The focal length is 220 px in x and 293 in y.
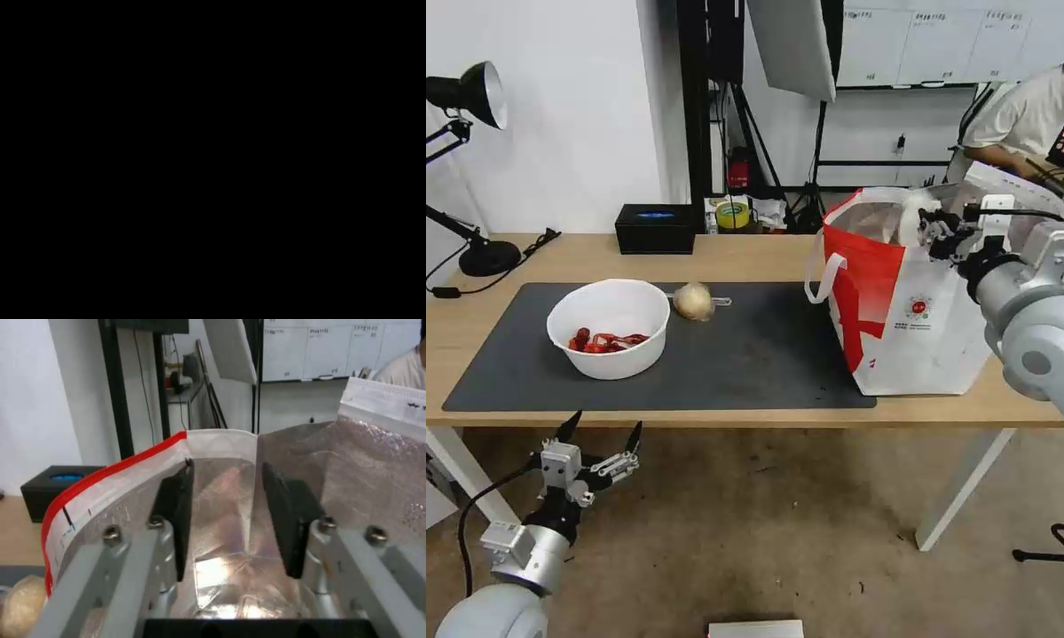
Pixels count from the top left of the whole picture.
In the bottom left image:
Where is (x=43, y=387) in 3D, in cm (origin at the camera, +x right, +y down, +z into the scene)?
(-53.3, -20.8, 66.1)

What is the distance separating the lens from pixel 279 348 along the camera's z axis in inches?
93.21

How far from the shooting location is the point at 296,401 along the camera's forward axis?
265.2 cm

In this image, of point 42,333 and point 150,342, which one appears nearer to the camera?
point 42,333

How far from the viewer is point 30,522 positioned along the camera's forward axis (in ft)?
2.197

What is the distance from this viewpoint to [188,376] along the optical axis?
2.261m

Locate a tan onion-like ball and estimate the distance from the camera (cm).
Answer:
(18,603), 39.5 cm

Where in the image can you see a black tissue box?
(53,491)

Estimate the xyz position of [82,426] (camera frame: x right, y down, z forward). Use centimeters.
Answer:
(-45.7, -13.2, 74.0)

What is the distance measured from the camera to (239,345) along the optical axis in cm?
145.4

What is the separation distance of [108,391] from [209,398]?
6.088ft

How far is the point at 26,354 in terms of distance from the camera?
63.1 cm

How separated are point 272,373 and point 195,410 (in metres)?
0.990

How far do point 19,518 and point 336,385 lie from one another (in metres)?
2.936

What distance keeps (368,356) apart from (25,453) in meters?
2.973

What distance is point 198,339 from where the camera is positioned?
2492 mm

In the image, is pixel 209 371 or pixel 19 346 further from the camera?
pixel 209 371

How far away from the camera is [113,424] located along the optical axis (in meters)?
0.908

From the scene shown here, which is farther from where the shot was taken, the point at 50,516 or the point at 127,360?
the point at 127,360
